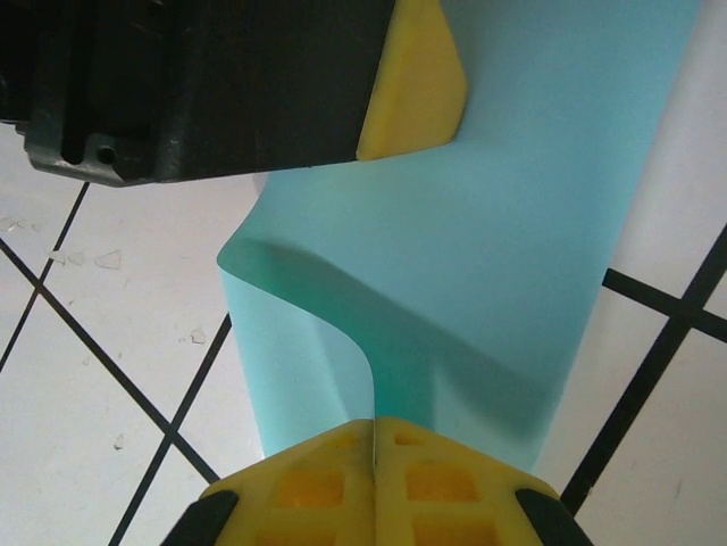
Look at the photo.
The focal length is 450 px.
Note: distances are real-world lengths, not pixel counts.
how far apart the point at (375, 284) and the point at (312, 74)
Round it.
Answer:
around 6 centimetres
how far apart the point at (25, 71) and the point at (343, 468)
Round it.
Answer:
around 8 centimetres
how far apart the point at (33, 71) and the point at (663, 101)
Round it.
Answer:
around 12 centimetres
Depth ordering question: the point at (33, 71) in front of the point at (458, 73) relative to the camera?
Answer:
yes
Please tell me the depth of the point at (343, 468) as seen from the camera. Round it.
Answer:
around 7 centimetres
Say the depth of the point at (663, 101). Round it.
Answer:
around 9 centimetres
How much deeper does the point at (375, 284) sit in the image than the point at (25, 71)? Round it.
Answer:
around 4 centimetres
